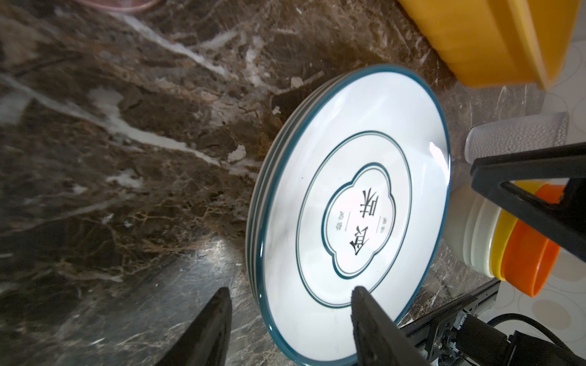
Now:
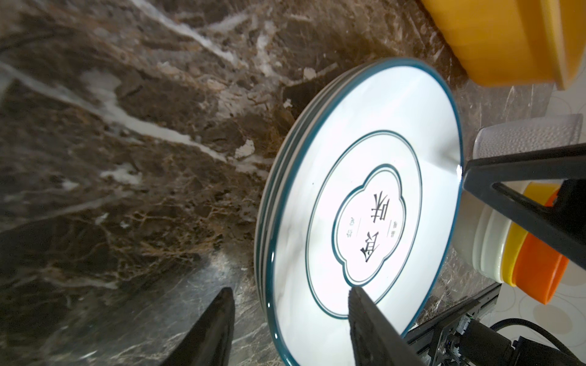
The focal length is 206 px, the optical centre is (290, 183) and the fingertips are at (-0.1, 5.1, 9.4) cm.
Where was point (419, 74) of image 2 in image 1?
[401, 79]
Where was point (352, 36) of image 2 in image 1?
[337, 45]
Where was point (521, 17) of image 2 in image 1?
[497, 24]
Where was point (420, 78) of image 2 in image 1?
[402, 82]
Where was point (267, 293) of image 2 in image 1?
[259, 286]
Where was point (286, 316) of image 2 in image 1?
[278, 306]
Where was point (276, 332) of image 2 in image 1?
[270, 324]
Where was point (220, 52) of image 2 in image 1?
[212, 67]
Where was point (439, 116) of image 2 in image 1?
[424, 116]
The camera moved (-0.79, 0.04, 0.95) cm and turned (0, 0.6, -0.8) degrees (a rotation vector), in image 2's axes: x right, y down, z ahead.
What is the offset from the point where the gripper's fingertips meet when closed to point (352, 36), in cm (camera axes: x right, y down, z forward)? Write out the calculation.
In image 1: (337, 45)
Lens distortion: small
Corrected for the turn = (337, 45) rotated by (0, -0.6, 0.8) degrees = (337, 46)
Shift in x = 337 − 352 = -15 px
Pixels from centre = 337 − 290 = 47 px
Depth = (focal length × move right − pixels from centre × move ahead) / shift = (206 × (-0.79) − 47 × 0.95) / (-15) = (-162.74 − 44.65) / (-15) = -207.39 / (-15) = 13.8 cm
Right of the camera ≈ 4.2 cm
Down from the camera ≈ -9.2 cm
From the fingertips = (right, down, depth) − fingertips = (4.2, -9.2, 13.8) − (-0.1, 5.1, 9.4) = (4.3, -14.3, 4.4) cm
Would the fingertips close on that exact spot? no
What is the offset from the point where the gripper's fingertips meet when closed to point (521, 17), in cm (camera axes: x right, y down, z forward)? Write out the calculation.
In image 1: (497, 24)
Lens distortion: small
Corrected for the turn = (497, 24) rotated by (0, -0.6, 0.8) degrees = (495, 29)
Shift in x = 495 − 521 = -26 px
Pixels from centre = 495 − 290 = 205 px
Depth = (focal length × move right − pixels from centre × move ahead) / shift = (206 × (-0.79) − 205 × 0.95) / (-26) = (-162.74 − 194.75) / (-26) = -357.49 / (-26) = 13.7 cm
Right of the camera ≈ 15.4 cm
Down from the camera ≈ -10.4 cm
From the fingertips = (right, down, depth) − fingertips = (15.4, -10.4, 13.7) − (-0.1, 5.1, 9.4) = (15.5, -15.5, 4.3) cm
Would the fingertips close on that exact spot? no
